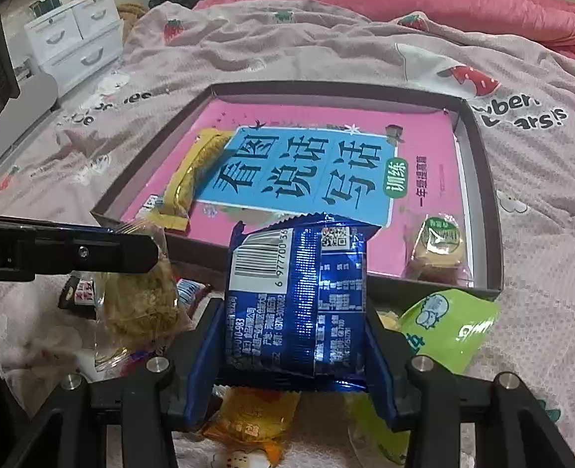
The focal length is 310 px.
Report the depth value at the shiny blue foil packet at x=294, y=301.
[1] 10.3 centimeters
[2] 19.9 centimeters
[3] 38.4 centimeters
1
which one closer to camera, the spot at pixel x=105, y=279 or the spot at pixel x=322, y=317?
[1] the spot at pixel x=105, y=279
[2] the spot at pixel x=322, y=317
2
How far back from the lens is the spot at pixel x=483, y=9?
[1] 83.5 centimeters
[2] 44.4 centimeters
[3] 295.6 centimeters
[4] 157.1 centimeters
2
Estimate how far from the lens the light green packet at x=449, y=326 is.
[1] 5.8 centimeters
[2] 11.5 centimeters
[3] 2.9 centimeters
2
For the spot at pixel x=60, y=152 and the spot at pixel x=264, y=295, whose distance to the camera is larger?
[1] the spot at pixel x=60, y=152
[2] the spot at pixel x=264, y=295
1
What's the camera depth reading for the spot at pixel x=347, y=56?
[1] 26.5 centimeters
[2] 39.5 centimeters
2
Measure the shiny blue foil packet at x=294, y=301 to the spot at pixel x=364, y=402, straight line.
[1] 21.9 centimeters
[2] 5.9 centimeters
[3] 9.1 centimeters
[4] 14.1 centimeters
2
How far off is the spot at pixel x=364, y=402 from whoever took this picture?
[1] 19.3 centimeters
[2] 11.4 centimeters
2
